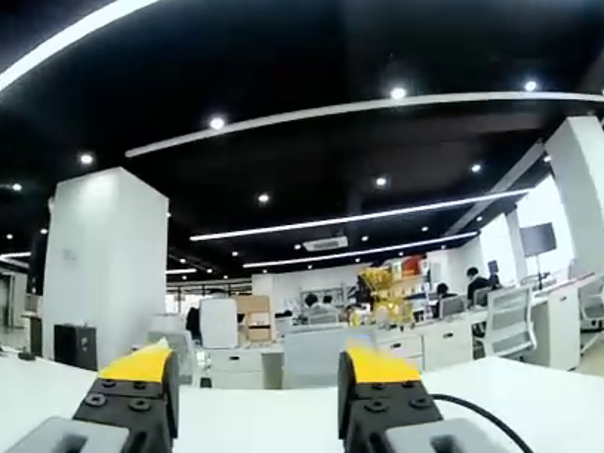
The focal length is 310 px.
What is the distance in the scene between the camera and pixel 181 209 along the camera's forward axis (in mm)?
4686

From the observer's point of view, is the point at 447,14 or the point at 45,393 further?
the point at 447,14

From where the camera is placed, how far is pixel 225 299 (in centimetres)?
239.9

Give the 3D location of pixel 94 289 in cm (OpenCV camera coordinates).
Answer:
(-191.8, 63.9, 242.3)

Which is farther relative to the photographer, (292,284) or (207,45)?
(292,284)

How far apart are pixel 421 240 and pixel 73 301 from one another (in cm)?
578.4

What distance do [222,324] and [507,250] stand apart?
565.7cm

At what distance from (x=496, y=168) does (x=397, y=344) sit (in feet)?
13.213

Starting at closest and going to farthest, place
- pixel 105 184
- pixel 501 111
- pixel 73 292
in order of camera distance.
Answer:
1. pixel 73 292
2. pixel 105 184
3. pixel 501 111

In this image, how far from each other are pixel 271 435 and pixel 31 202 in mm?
4966

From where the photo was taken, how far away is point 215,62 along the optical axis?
231.2cm

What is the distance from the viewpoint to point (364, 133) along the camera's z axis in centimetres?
336.4

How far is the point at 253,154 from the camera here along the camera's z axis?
356.2cm

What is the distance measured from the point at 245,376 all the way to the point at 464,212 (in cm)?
534.2

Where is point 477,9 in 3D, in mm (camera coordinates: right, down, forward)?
(1574, -1738, 1847)

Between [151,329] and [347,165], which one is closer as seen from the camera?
[151,329]

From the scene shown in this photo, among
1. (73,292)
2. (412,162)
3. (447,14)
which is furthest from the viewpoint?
(412,162)

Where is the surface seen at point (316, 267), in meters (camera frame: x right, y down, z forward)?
(0.271, 0.763, 5.826)

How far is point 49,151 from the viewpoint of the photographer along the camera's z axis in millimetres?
2749

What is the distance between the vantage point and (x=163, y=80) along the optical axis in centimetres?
236.1

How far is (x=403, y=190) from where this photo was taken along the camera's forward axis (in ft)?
16.227

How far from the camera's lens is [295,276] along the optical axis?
226.00 inches

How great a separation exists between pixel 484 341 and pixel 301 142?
2717mm
